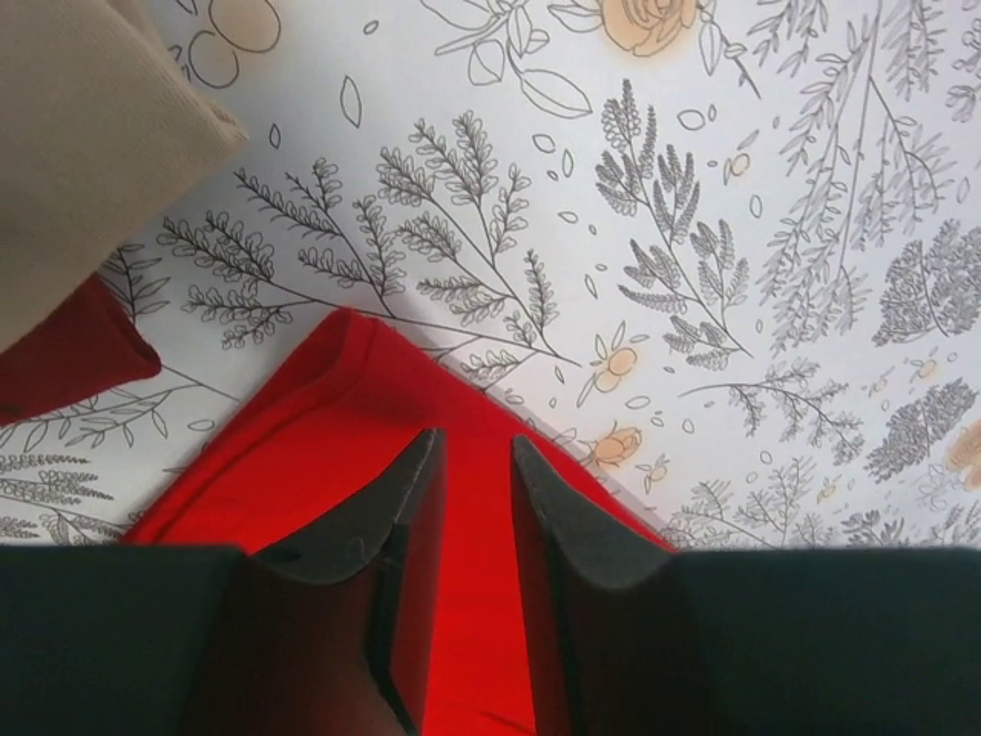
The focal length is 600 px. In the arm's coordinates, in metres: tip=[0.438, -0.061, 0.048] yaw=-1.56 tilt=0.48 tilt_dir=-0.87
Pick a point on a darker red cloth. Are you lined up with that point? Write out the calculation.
Darker red cloth: pixel (356, 391)
Spot straight below the gripper: (437, 386)
Gap right in the picture ≈ -0.023 m
Gap up in the picture ≈ 0.003 m
Picture right, in the arm's axes = (cos(yaw), sin(yaw)) = (cos(-1.56), sin(-1.56)) = (0.011, -1.000)
Picture up, in the arm's axes = (-sin(yaw), cos(yaw)) = (1.000, 0.011)
Move = gap right × picture right + gap up × picture up = -0.023 × (0.011, -1.000) + 0.003 × (1.000, 0.011) = (0.003, 0.023) m
Target = tip + move = (0.438, -0.061) + (0.003, 0.023) = (0.441, -0.038) m
Length of the move = √(0.003² + 0.023²) = 0.023 m
Lined up (within 0.02 m)? 0.023 ≥ 0.02, so no
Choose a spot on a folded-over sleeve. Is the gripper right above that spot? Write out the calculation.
Folded-over sleeve: pixel (108, 134)
Spot straight below the gripper: (437, 386)
Gap right in the picture ≈ -0.057 m
Gap up in the picture ≈ 0.079 m
Picture right, in the arm's axes = (cos(yaw), sin(yaw)) = (cos(-1.56), sin(-1.56)) = (0.011, -1.000)
Picture up, in the arm's axes = (-sin(yaw), cos(yaw)) = (1.000, 0.011)
Move = gap right × picture right + gap up × picture up = -0.057 × (0.011, -1.000) + 0.079 × (1.000, 0.011) = (0.078, 0.058) m
Target = tip + move = (0.438, -0.061) + (0.078, 0.058) = (0.516, -0.003) m
Length of the move = √(0.078² + 0.058²) = 0.097 m
Lined up (within 0.02 m)? 0.097 ≥ 0.02, so no
